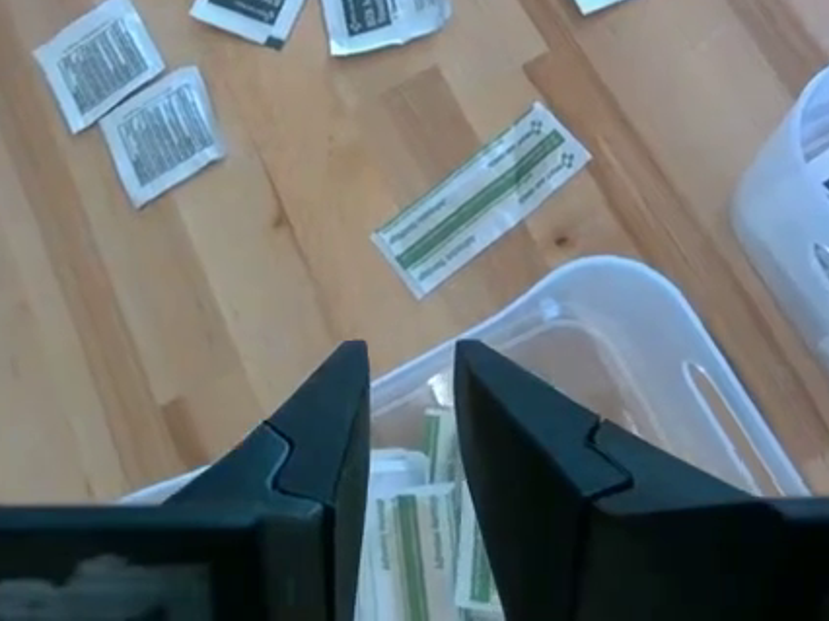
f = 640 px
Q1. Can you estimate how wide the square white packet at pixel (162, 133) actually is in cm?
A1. 5.3cm.

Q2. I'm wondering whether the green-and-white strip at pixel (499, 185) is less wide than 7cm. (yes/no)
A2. Yes.

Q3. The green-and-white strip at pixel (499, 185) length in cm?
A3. 8.9cm.

